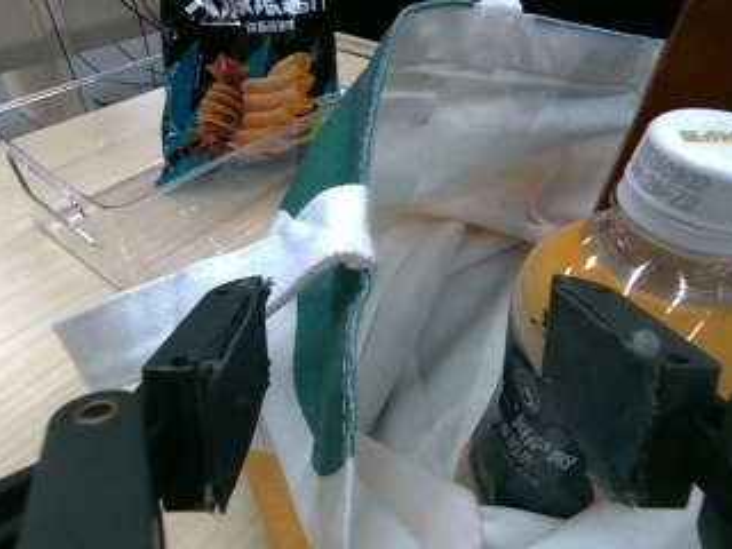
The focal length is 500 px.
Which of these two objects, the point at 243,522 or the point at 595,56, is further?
the point at 595,56

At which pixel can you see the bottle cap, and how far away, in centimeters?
(719,161), 9.0 centimeters

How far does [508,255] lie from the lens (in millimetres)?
319

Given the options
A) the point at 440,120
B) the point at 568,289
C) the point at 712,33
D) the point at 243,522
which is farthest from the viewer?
the point at 440,120

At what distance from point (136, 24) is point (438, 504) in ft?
5.867

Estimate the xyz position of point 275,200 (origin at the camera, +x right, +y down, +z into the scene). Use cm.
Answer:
(-6.6, -5.5, 36.7)

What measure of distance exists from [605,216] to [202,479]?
0.104 meters

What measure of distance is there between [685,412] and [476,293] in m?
0.231

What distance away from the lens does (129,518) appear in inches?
1.86

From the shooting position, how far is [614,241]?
11.2 cm

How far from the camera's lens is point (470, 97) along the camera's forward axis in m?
0.244

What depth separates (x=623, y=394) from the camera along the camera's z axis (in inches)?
2.90

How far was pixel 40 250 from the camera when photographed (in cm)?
32.3

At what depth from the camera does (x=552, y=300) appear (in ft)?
0.317

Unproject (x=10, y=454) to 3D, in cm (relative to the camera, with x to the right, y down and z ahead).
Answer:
(-15.9, 8.0, 22.1)

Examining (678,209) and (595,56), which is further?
(595,56)

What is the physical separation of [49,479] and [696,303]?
0.117 metres

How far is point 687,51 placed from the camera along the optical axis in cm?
16.8
